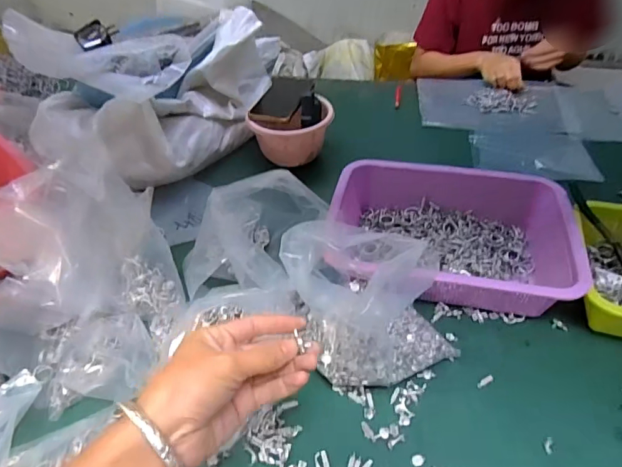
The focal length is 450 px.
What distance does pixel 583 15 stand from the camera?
1.078 m

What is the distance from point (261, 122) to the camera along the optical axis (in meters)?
0.761

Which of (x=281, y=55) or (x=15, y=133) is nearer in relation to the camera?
(x=15, y=133)

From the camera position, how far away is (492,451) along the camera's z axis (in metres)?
0.439

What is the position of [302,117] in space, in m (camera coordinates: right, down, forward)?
(-0.015, -0.201, 0.781)

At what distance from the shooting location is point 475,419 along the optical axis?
46.3cm

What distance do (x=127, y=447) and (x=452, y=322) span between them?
1.347 feet

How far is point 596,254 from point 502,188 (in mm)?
148

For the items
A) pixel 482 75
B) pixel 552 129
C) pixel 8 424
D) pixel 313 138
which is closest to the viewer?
pixel 8 424

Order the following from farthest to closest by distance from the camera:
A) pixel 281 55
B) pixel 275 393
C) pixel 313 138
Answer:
1. pixel 281 55
2. pixel 313 138
3. pixel 275 393

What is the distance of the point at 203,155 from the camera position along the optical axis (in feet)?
2.528

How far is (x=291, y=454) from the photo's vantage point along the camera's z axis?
43.8 cm

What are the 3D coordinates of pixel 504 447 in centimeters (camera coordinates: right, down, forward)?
(18.9, 20.9, 44.3)

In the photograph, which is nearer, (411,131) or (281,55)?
(411,131)

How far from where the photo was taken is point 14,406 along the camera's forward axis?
1.446 ft

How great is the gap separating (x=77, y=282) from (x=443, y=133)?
684 millimetres

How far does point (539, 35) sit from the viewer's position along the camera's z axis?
1.111m

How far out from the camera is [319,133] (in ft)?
2.552

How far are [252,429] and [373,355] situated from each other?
0.471 feet

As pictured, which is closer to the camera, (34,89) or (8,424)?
(8,424)

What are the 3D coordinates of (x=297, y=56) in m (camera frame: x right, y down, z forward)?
(-0.054, -0.713, 1.810)

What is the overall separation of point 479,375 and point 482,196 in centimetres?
27.5

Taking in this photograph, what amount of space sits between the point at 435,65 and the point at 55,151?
86.3 centimetres
